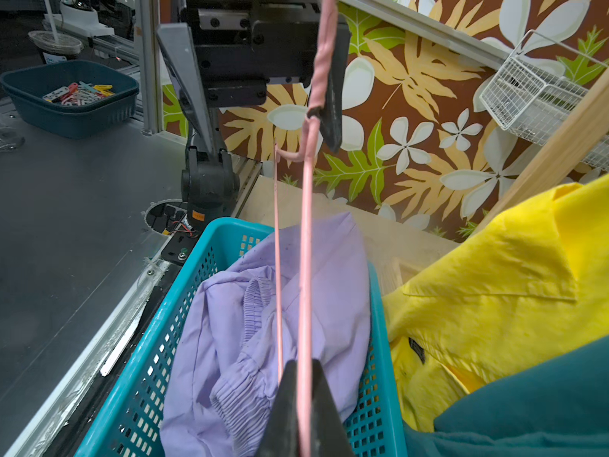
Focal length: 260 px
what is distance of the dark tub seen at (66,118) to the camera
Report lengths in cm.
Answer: 52.2 centimeters
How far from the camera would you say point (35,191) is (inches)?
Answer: 17.2 inches
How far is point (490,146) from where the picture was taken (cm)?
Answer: 66.1 centimeters
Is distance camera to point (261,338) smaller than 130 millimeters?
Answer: no
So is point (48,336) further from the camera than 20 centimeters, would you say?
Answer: yes
